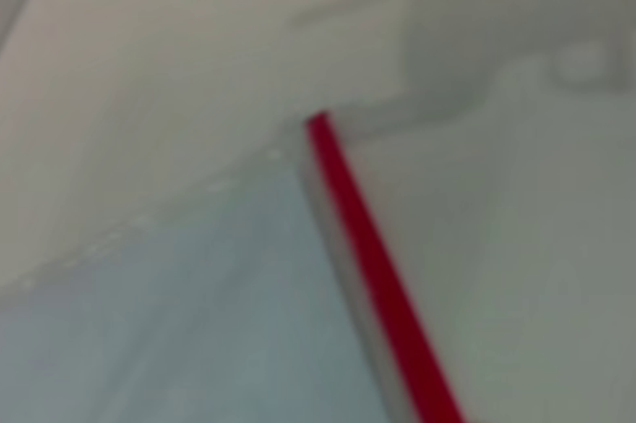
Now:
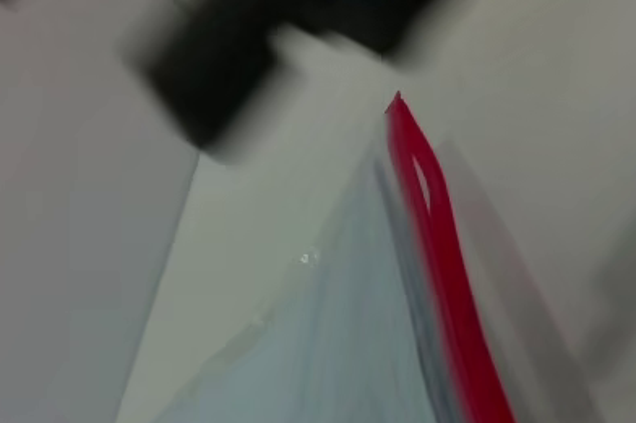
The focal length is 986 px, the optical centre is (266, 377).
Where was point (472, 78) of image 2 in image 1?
[332, 44]
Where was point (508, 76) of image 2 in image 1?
[367, 59]
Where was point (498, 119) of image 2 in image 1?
[350, 101]
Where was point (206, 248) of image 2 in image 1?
[16, 116]
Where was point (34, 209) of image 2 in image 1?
out of view
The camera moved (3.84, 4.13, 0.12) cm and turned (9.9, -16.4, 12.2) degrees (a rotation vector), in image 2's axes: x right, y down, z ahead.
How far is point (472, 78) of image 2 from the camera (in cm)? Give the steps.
Match in image 1: (332, 44)
Lens distortion: small
Corrected for the turn = (332, 44) rotated by (-9.9, 16.4, -12.2) degrees = (561, 176)
Parallax in y = 176 - 78 = 98 px
Pixels from centre = 176 - 377 = -201 px
Depth = (focal length * move down - pixels from centre * move ahead) / parallax = (986 * 4.13 - (-201) * 0.12) / 98 = (4072.18 - (-24.12)) / 98 = 4096.3 / 98 = 41.8 cm
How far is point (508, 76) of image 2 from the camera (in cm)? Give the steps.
Match in image 1: (367, 59)
Lens distortion: small
Corrected for the turn = (367, 59) rotated by (-9.9, 16.4, -12.2) degrees = (601, 180)
Parallax in y = 180 - 76 = 104 px
Pixels from centre = 180 - 377 = -197 px
Depth = (focal length * move down - pixels from centre * move ahead) / parallax = (986 * 4.13 - (-197) * 0.12) / 104 = (4072.18 - (-23.64)) / 104 = 4095.82 / 104 = 39.4 cm
